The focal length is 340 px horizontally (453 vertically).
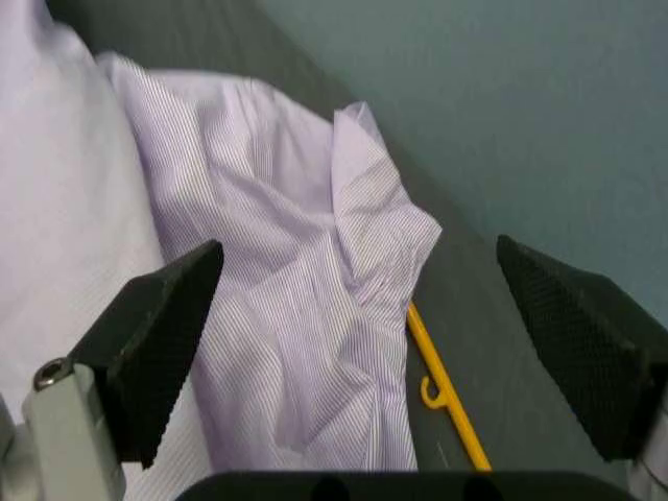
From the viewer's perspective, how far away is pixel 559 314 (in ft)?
0.292

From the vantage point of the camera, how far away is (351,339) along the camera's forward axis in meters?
0.231

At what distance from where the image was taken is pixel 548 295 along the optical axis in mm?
93

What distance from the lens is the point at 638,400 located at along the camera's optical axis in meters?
0.068

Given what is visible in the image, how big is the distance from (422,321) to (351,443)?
12.8 cm

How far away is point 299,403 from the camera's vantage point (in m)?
0.212

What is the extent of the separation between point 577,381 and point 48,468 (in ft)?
0.367

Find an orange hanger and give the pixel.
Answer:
[444, 397]

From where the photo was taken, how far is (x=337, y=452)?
0.206 meters

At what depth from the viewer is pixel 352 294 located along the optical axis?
0.243 meters

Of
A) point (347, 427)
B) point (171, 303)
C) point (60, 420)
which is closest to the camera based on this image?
point (60, 420)

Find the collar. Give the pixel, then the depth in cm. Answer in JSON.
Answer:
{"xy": [360, 198], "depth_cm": 26.6}

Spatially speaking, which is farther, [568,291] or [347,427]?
[347,427]

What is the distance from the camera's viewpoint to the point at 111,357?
68mm

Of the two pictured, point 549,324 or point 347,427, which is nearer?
point 549,324

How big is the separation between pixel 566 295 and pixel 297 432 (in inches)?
6.44

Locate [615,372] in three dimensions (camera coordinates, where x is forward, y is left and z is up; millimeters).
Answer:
(73, -62, -20)

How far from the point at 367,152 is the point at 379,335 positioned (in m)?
0.112

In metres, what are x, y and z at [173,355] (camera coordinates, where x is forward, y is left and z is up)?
(0.085, 0.040, -0.019)
